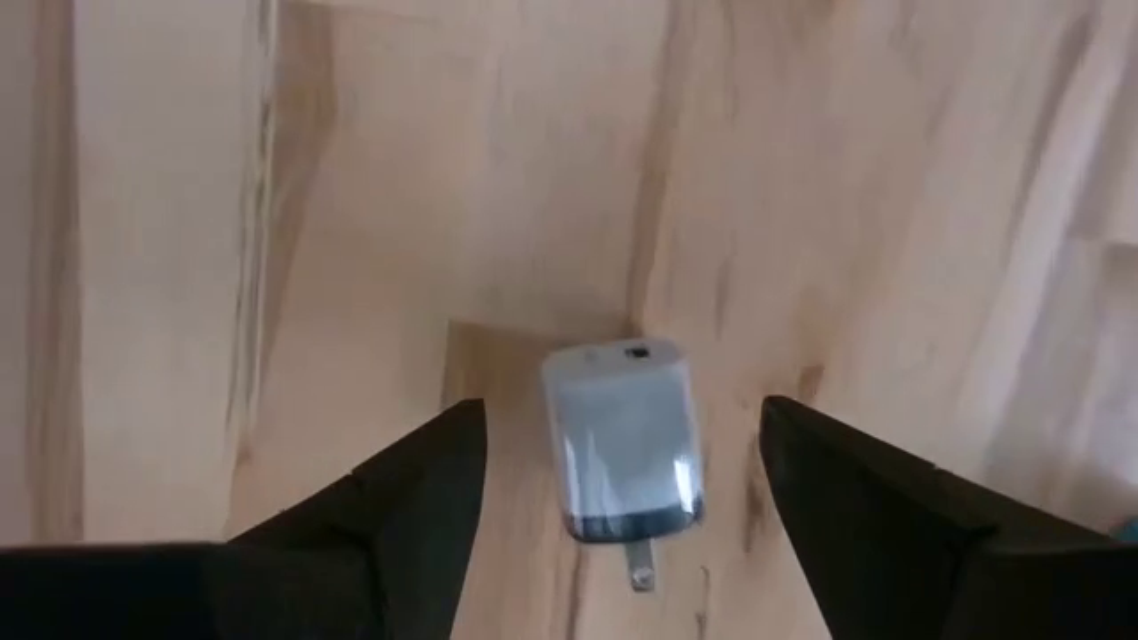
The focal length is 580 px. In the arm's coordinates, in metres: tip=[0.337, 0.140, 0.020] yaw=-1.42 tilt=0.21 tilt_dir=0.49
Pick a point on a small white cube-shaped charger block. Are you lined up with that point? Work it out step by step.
Small white cube-shaped charger block: pixel (617, 383)
Going straight down, the gripper lands at: (639, 420)
Gap right in the image ≈ -0.004 m
Gap up in the image ≈ 0.008 m
Image right, in the arm's axes = (cos(yaw), sin(yaw)) = (cos(-1.42), sin(-1.42)) = (0.150, -0.989)
Image up, in the arm's axes = (-sin(yaw), cos(yaw)) = (0.989, 0.150)
Move = gap right × image right + gap up × image up = -0.004 × (0.150, -0.989) + 0.008 × (0.989, 0.150) = (0.007, 0.005) m
New position = tip + move = (0.337, 0.140) + (0.007, 0.005) = (0.344, 0.145) m
Distance to move = √(0.007² + 0.005²) = 0.009 m
Lined up (within 0.02 m)? 0.009 < 0.02, so yes
